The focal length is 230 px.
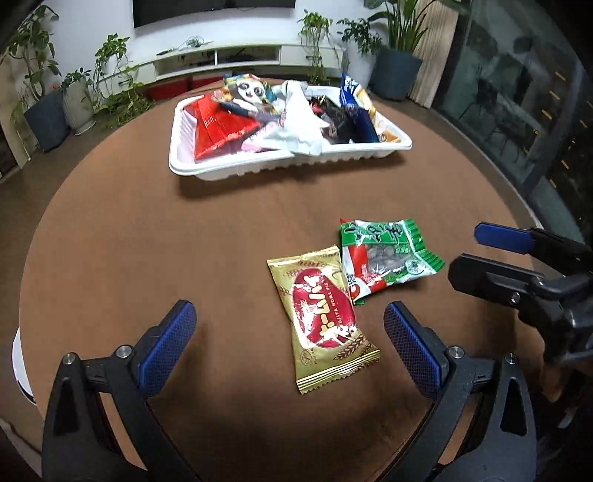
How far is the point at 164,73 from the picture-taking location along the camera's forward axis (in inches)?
55.11

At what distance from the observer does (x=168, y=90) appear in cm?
153.1

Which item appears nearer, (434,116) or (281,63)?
(281,63)

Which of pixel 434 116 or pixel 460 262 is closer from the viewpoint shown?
pixel 460 262

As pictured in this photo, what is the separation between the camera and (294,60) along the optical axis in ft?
5.084

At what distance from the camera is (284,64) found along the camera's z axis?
5.170ft

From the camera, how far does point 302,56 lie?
1.531 meters

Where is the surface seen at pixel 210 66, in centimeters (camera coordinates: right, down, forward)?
(-68.8, -144.7, 145.7)

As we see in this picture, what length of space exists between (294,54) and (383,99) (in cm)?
111.5

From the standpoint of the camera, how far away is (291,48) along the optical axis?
4.788 ft

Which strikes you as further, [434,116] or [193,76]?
[434,116]

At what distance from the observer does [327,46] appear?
1.514 meters

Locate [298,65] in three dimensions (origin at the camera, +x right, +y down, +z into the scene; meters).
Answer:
(0.065, -1.541, 1.638)

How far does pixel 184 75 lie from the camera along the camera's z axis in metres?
1.475

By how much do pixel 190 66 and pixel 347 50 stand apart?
1.497 metres

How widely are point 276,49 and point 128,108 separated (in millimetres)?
1403

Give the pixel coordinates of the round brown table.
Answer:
(129, 230)

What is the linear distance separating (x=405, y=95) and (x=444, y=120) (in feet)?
2.069

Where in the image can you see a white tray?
(289, 163)
